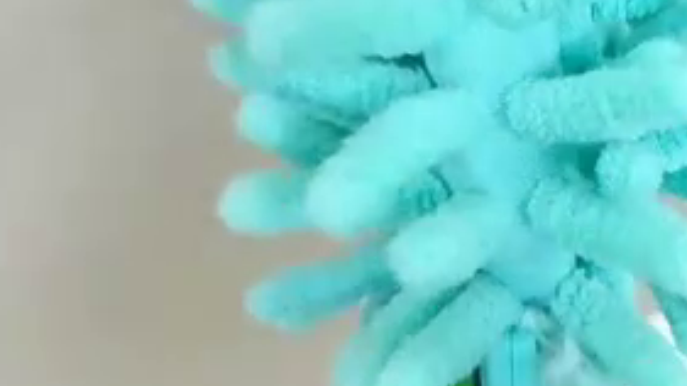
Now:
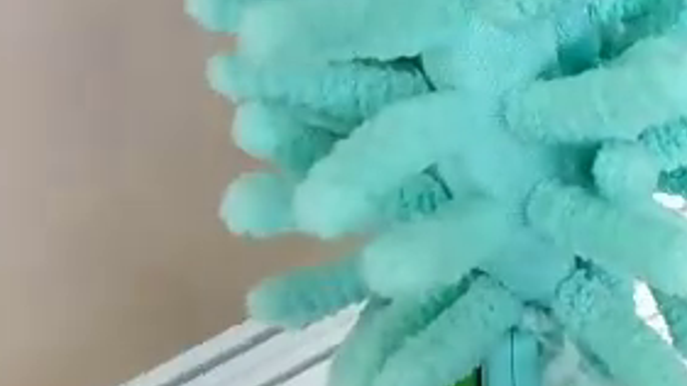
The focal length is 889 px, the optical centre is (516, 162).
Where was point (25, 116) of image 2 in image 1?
hidden
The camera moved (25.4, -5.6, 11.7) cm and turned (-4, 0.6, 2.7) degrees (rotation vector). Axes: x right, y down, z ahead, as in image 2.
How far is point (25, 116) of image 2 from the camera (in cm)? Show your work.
Match in image 1: hidden, so can't triangulate
Estimated depth ≈ 29.3 cm
